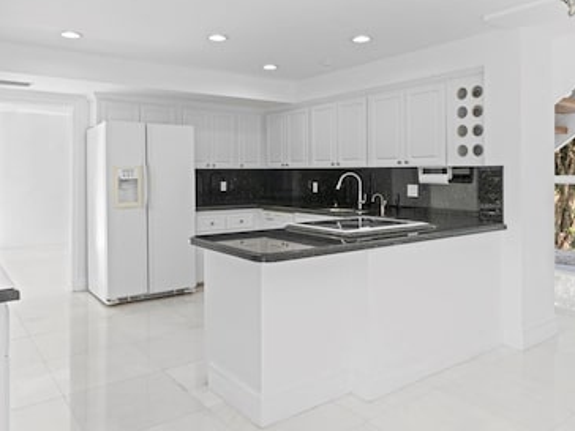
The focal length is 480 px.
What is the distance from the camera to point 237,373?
2.73 metres

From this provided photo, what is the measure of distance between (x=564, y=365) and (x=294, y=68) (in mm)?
3473

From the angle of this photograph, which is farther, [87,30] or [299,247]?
[87,30]

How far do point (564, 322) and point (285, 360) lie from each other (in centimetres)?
290

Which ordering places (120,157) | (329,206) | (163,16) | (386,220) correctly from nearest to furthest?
(163,16), (386,220), (120,157), (329,206)

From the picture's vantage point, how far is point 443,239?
325 cm

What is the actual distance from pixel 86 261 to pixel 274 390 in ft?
11.6

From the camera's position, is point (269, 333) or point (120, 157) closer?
point (269, 333)

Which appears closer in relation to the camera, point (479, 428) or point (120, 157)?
point (479, 428)

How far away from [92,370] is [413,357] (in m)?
2.09

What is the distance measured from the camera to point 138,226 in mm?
4834

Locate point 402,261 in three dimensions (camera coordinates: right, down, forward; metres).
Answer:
(0.71, 0.27, 3.03)

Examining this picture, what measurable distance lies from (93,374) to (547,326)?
11.1ft

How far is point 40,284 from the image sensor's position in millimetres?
5730

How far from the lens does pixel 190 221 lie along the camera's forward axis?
204 inches

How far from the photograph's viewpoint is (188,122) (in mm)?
5591

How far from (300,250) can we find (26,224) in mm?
7641

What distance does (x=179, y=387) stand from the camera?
9.82ft

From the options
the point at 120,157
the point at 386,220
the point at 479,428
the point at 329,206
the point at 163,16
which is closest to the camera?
the point at 479,428

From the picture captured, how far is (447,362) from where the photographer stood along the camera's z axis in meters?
3.35

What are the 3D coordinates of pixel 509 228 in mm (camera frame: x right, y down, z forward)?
(1684, 85, 3704)

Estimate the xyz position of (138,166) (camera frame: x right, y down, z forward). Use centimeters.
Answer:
(-152, -51, 481)

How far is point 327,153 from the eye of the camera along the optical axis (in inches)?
213
